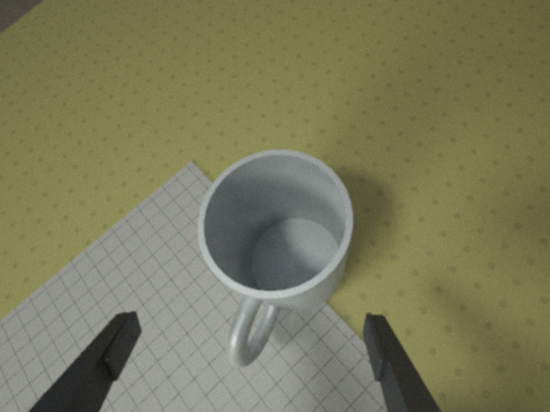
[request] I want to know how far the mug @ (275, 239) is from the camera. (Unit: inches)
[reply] The mug @ (275, 239) sits about 9.8 in away.
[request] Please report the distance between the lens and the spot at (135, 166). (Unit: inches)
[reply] That's 12.1 in.
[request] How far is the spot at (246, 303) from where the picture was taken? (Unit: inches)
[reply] It's 5.9 in away.
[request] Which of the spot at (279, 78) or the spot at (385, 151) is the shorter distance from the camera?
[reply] I'd say the spot at (385, 151).
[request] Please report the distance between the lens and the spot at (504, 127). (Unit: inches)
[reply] The spot at (504, 127) sits about 10.0 in away.
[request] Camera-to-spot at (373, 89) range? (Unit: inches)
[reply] Somewhere near 11.5 in.
